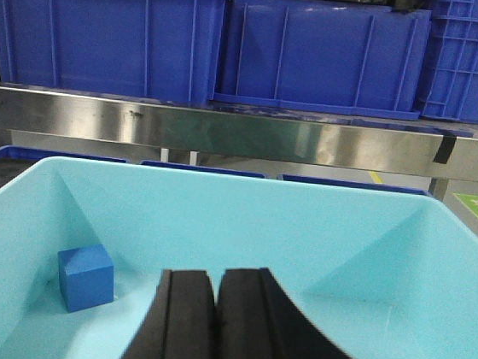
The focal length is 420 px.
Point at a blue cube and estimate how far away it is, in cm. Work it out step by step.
Location: (87, 278)
Edges: (81, 247), (92, 306)
Size in the image = √((92 − 81)² + (306 − 247)²) = 60 px
Actual size ≈ 4.7 cm
Depth = focal length × actual size / size in the image = 420 × 4.7 / 60 = 32.9 cm
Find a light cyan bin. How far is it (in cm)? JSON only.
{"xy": [351, 239], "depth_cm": 35.4}
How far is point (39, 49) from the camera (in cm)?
60.9
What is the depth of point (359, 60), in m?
0.709
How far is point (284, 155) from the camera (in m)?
0.567
